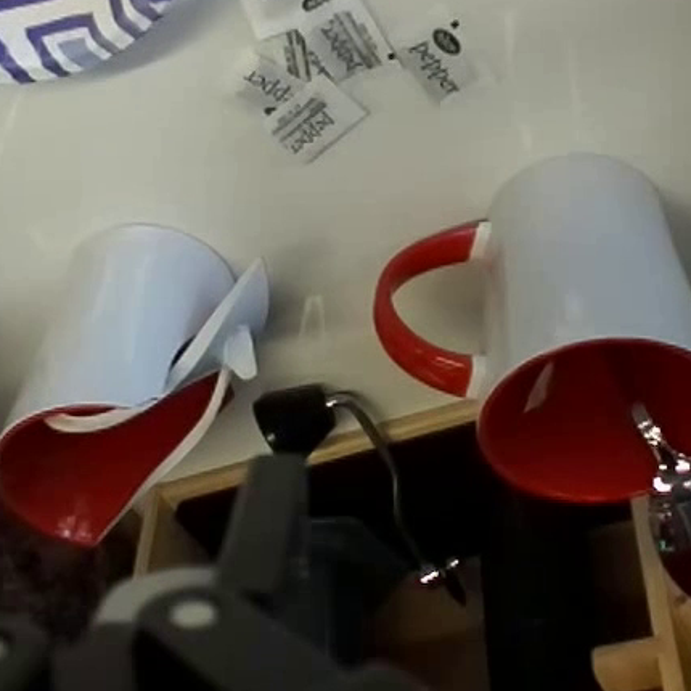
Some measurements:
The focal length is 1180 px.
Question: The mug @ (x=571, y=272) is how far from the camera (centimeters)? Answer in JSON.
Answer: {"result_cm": 41.2}

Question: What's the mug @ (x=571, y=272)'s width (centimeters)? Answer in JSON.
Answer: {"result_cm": 9.0}

